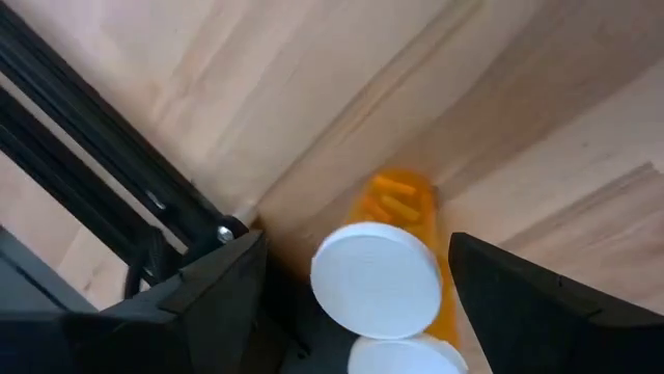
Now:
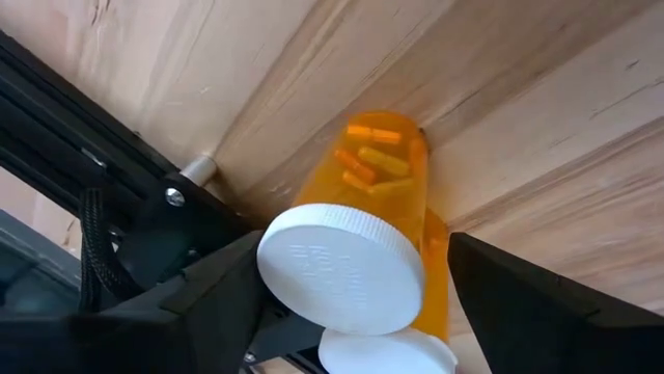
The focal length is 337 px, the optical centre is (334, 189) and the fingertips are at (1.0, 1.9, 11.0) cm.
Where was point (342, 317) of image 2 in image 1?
[373, 323]
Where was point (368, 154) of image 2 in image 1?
[389, 201]
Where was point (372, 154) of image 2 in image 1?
[392, 201]
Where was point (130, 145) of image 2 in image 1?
[187, 193]
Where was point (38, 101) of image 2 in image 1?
[122, 151]
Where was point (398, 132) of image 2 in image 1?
[414, 186]
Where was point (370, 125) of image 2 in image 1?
[392, 179]
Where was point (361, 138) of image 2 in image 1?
[384, 189]
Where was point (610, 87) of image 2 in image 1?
[574, 159]
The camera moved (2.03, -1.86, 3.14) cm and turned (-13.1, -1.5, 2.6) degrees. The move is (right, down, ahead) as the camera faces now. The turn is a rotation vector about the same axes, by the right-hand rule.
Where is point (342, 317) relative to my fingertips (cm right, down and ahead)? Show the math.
Match in image 1: (373, 323)
Lens distortion: small
Without the rotation = (373, 323) rotated by (13.1, 1.5, -2.6) degrees = (383, 238)
Disparity in y = 238 - 317 = -79 px
Pixels from centre = 238 - 189 = 49 px
Depth = (focal length · move down - pixels from centre · move ahead) / disparity = (337 · (-1.86) - 49 · 3.14) / (-79) = (-626.82 - 153.86) / (-79) = -780.68 / (-79) = 9.9 cm
Right of the camera = (x - centre x) · depth / focal length = (342 - 334) · 9.9 / 337 = 0.2 cm
Down from the camera = (y - centre y) · depth / focal length = (317 - 189) · 9.9 / 337 = 3.8 cm
From the fingertips = (right, down, depth) - fingertips = (0.2, 3.8, 9.9) - (1.0, 1.9, 11.0) = (-0.8, 1.9, -1.1) cm
Between the fingers? maybe
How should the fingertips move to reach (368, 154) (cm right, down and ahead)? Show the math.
Match in image 1: (389, 201)
Lens distortion: small
Without the rotation = (389, 201) rotated by (13.1, 1.5, -2.6) degrees = (398, 120)
Disparity in y = 120 - 154 = -34 px
Pixels from centre = 120 - 189 = -69 px
Depth = (focal length · move down - pixels from centre · move ahead) / disparity = (337 · (-1.86) - (-69) · 3.14) / (-34) = (-626.82 - (-216.66)) / (-34) = -410.16 / (-34) = 12.1 cm
Right of the camera = (x - centre x) · depth / focal length = (368 - 334) · 12.1 / 337 = 1.2 cm
Down from the camera = (y - centre y) · depth / focal length = (154 - 189) · 12.1 / 337 = -1.3 cm
From the fingertips = (right, down, depth) - fingertips = (1.2, -1.3, 12.1) - (1.0, 1.9, 11.0) = (0.2, -3.2, 1.1) cm
Between the fingers? no
